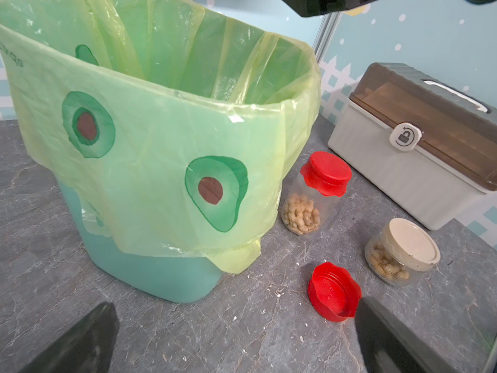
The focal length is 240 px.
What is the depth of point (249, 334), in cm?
29.2
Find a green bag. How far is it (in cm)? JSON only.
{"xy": [147, 86], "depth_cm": 11.3}
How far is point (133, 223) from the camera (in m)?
0.163
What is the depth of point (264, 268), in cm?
36.0
